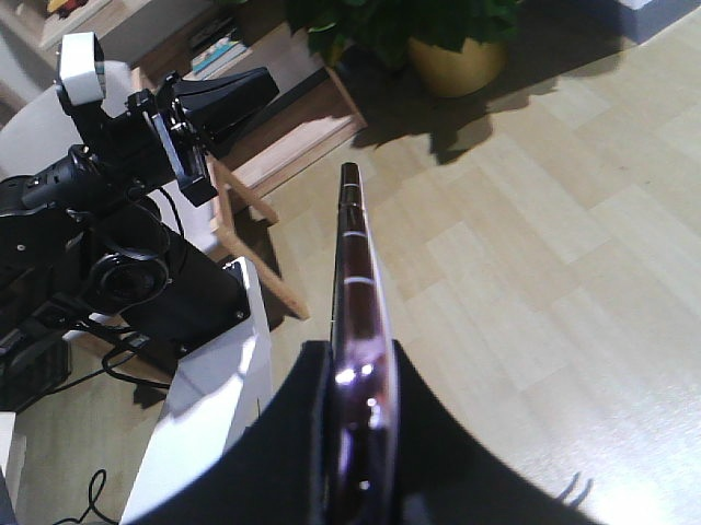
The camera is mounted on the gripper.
Give the 3D distance separating pixel x=584, y=96 and pixel x=612, y=462.
A. 39.2 in
B. 23.5 in
A.
Is it more than 40 in from the camera to pixel x=78, y=492?
A. No
B. Yes
B.
camera to pixel x=360, y=441 distance pls
A. 1.8 in
B. 1.1 in
C. 3.0 in
D. 4.8 in
C.
Pixel x=615, y=19 from pixel x=360, y=441, distance?
A. 133.1 in
B. 72.1 in
B.
Distance from camera to pixel x=615, y=19: does it exceed 100 in?
A. No
B. Yes
A.
Depth of pixel x=584, y=96 from the viewer?
A. 117.5 in
B. 226.1 in
C. 61.0 in
C.
which is nearer, pixel x=612, y=462 or pixel x=14, y=232
A. pixel x=612, y=462
B. pixel x=14, y=232
B.
